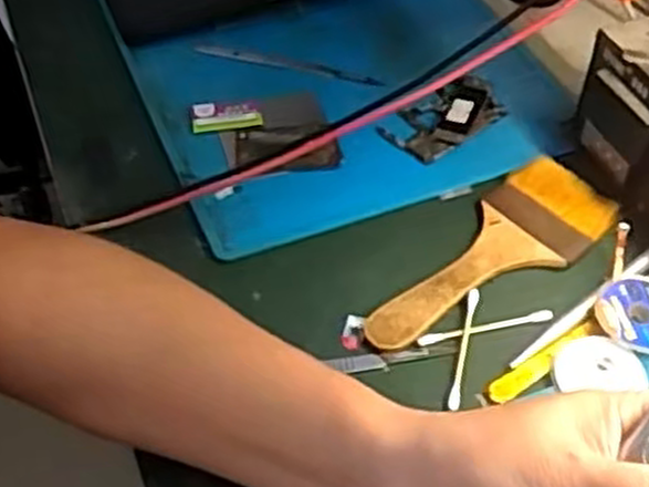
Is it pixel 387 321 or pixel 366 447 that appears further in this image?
pixel 387 321

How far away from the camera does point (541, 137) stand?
20.79 inches

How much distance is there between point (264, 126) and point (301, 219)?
7.5 centimetres

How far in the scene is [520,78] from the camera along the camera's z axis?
548 millimetres

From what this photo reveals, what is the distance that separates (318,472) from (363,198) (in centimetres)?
20.5

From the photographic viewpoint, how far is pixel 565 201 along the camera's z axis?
0.484 m

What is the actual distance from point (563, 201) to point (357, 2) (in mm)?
210

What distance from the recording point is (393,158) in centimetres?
51.4

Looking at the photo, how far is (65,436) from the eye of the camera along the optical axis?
1291mm

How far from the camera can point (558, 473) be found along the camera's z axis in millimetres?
279

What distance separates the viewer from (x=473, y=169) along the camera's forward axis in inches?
20.06

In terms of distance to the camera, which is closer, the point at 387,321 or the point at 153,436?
the point at 153,436

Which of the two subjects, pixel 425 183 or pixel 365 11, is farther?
pixel 365 11

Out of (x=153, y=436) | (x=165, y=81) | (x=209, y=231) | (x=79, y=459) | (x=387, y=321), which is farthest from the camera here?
(x=79, y=459)

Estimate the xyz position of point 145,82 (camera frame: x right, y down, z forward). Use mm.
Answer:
(-113, -102, 560)

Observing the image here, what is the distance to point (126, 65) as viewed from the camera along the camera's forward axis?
57.1cm

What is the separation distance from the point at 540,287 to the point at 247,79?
23.7 cm

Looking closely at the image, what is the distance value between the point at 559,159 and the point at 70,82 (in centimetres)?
31.0

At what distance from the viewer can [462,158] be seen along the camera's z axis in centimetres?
51.4

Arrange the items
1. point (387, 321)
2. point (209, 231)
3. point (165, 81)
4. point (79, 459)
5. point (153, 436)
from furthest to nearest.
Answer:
1. point (79, 459)
2. point (165, 81)
3. point (209, 231)
4. point (387, 321)
5. point (153, 436)

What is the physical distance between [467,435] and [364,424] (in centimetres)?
3.8

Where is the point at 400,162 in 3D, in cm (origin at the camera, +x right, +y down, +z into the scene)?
(4.5, -4.8, 51.2)

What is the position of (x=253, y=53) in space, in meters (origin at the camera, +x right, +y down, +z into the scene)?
(-0.046, -0.124, 0.578)
